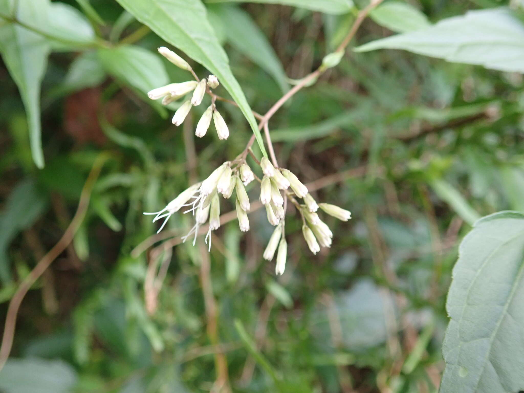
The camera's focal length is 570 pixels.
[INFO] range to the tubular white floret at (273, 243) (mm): 100
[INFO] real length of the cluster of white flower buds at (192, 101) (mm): 18
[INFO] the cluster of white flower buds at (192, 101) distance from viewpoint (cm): 8.7
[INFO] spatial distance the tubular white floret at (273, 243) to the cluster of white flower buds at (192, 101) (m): 0.029
